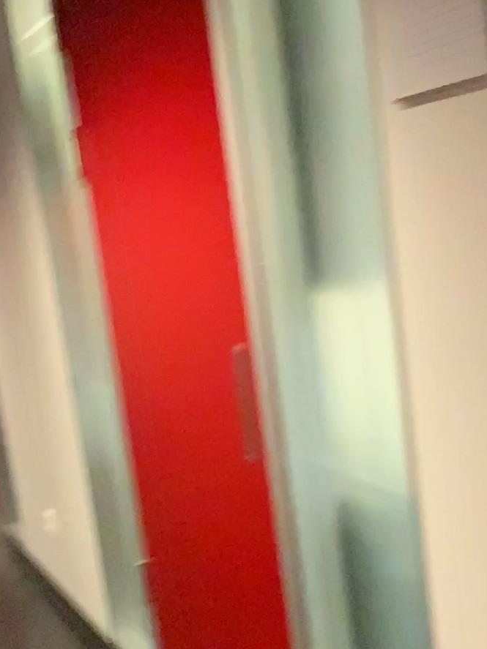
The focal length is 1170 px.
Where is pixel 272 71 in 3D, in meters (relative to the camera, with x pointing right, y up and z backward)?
(0.05, 0.43, -2.02)

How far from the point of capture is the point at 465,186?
1465mm

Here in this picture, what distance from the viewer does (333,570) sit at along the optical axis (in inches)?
83.3

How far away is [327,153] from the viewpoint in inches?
78.9

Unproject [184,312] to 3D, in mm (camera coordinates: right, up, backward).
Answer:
(-127, 25, -2536)

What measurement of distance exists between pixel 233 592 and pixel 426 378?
3.47ft

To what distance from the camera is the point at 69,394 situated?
379cm

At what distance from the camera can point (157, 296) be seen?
2.70m

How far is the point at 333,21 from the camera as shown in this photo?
1.94 metres

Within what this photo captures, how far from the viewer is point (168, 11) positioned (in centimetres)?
233

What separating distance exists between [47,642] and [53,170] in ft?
5.22

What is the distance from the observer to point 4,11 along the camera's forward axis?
3.61 metres

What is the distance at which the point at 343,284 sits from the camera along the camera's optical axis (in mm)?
2012

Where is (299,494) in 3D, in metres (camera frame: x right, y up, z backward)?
(0.10, -0.31, -2.10)
